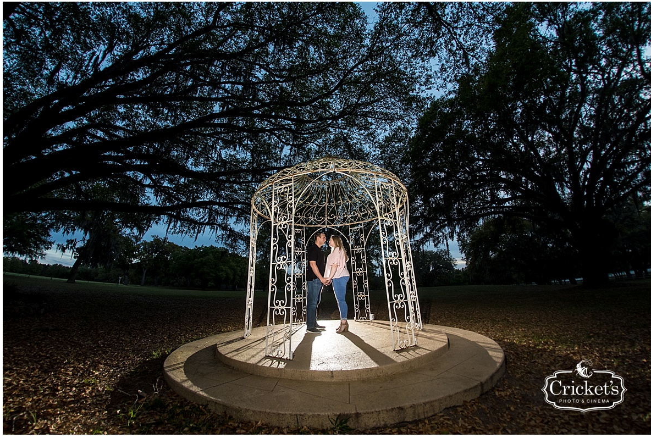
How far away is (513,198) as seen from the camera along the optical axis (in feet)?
42.0

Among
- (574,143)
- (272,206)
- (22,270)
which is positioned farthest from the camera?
(22,270)

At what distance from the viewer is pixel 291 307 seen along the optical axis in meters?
3.82

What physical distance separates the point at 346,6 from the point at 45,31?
8.61m

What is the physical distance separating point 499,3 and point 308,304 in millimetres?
10775

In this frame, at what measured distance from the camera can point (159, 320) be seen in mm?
8212

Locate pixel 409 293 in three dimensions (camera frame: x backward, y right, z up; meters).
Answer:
(-4.11, 1.26, -1.11)

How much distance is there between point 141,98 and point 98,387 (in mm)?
7468

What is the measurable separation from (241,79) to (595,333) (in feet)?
36.3

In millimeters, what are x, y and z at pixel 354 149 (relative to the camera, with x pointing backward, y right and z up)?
(-12076, 1272, 3071)

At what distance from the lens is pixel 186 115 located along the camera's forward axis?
35.2 ft

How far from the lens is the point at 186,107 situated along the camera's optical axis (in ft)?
34.1

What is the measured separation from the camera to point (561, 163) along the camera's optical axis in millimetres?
12573

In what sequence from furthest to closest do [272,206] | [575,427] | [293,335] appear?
[293,335]
[272,206]
[575,427]

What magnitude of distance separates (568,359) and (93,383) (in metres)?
6.70

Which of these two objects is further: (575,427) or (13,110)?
(13,110)

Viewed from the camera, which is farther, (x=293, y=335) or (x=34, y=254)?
(x=34, y=254)

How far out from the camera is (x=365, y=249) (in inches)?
275

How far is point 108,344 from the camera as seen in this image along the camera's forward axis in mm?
5441

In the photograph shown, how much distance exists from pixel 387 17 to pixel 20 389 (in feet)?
38.4

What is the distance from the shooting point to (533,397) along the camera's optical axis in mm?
2992

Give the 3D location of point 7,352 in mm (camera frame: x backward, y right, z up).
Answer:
(-4721, -5407, -2271)

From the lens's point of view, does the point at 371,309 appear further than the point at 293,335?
Yes
